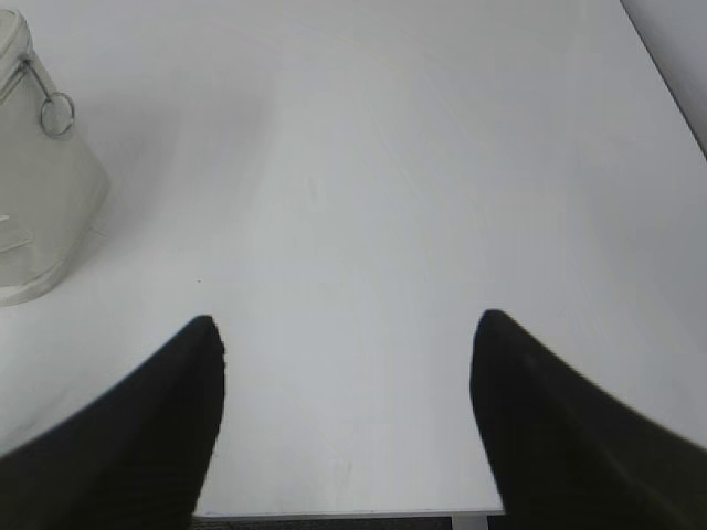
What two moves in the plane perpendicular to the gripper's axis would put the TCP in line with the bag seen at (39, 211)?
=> Go 196 mm left and 52 mm down.
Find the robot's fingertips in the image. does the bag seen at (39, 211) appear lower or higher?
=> In the image, the bag seen at (39, 211) appears higher than the robot's fingertips.
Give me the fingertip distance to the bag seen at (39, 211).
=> About 310 mm from the bag seen at (39, 211).
